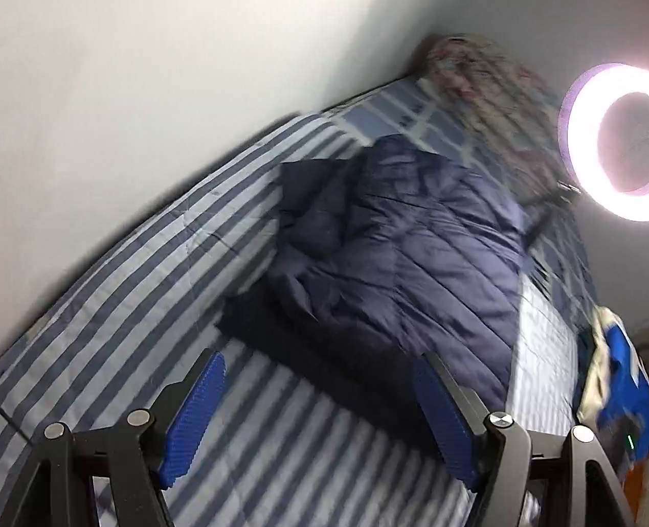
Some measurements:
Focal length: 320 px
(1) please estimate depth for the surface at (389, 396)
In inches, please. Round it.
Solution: 10 in
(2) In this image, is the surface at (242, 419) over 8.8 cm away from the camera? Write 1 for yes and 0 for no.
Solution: 1
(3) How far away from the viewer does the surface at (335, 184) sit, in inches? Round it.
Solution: 14 in
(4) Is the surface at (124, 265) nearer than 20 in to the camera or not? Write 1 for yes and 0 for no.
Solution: 1
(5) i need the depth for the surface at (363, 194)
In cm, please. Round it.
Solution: 33 cm
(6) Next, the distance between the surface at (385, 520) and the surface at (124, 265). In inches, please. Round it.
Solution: 13 in
